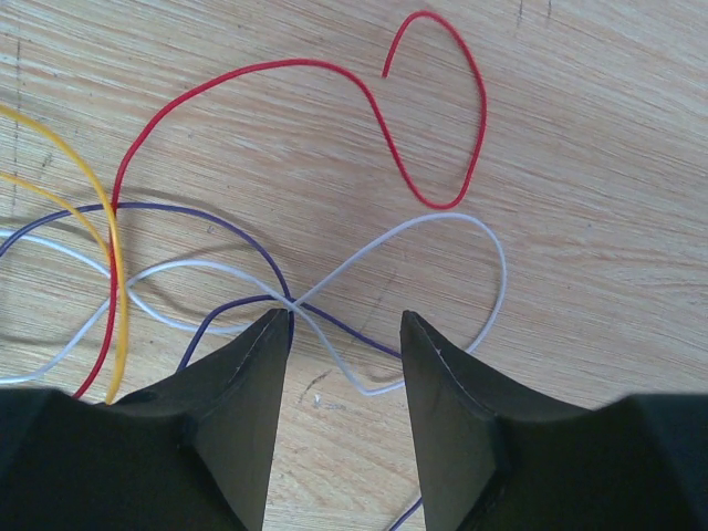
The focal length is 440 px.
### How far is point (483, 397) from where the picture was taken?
About 3.0 in.

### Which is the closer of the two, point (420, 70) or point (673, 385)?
Pretty sure it's point (420, 70).

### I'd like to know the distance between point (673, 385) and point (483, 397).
Straight line: 7.5 in.

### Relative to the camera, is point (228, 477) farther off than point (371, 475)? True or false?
False.

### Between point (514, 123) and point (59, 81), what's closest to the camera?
Looks like point (59, 81).

